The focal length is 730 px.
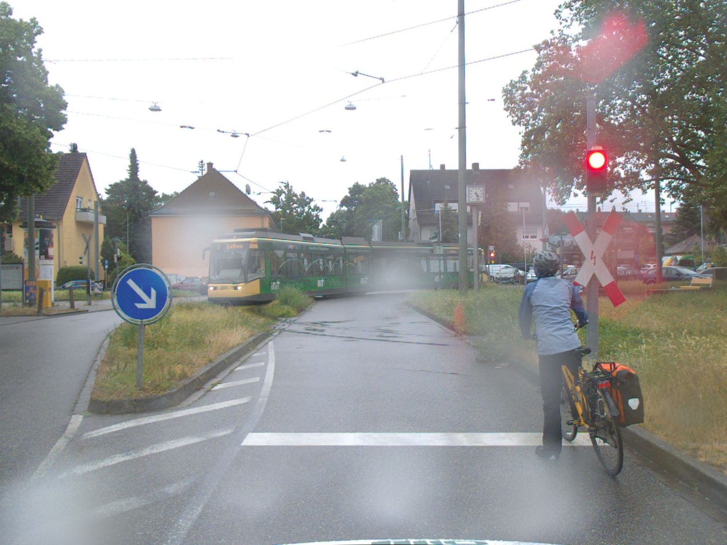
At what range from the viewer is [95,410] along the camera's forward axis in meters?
8.40

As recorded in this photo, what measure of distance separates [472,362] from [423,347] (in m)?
2.44

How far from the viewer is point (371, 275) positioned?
152 ft

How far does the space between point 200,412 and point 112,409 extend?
1112 mm

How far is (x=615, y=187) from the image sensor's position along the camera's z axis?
37.9 meters

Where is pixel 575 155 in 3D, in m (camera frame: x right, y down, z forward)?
(9.71, -5.11, 33.18)

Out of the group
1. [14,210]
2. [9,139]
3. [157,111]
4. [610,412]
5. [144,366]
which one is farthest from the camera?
[157,111]

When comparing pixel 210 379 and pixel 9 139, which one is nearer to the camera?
pixel 210 379

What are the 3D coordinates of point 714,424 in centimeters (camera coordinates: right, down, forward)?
(307, 127, 631)

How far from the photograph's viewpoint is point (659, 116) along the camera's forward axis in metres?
30.2

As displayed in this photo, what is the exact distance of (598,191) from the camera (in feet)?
138

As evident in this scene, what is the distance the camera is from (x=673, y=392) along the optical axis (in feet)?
23.5

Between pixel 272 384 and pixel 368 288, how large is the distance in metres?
37.1

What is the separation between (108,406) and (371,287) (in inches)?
1503

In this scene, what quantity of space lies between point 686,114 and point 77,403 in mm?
28600

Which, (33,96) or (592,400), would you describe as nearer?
(592,400)

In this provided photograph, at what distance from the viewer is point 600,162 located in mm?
36623

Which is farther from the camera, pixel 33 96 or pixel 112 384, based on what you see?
pixel 33 96

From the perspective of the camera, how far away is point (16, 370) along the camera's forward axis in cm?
824

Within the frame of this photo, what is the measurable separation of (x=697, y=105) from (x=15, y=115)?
27.0 m

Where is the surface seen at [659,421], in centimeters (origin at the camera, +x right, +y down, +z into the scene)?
(271, 130, 662)

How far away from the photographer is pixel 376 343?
49.2 ft

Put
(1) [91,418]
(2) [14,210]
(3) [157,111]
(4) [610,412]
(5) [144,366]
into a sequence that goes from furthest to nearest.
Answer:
(3) [157,111] → (2) [14,210] → (5) [144,366] → (1) [91,418] → (4) [610,412]
